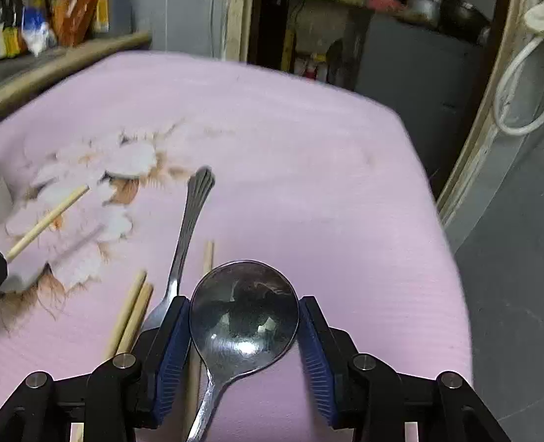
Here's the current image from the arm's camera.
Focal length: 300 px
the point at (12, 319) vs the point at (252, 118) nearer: The point at (12, 319).
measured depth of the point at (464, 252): 33.8 inches.
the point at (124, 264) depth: 5.8 inches.
